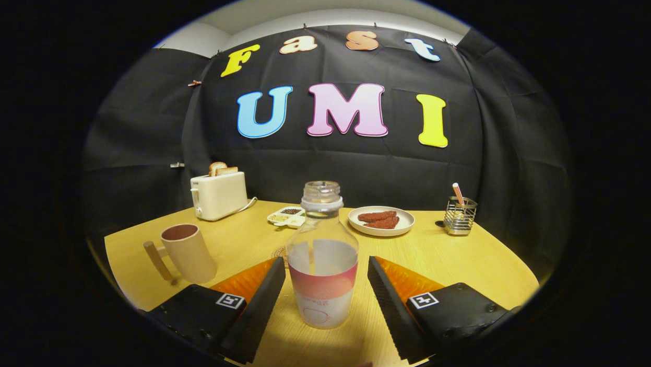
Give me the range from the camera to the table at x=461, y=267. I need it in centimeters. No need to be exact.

roughly 22cm

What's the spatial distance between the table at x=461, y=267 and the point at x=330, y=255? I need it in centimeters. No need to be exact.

roughly 32cm

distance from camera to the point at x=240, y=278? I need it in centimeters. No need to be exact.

roughly 9cm

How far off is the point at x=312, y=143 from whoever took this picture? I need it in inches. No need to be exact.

roughly 29in

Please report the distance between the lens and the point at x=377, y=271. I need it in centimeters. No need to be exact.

roughly 11cm

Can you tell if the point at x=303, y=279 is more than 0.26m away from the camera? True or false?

false

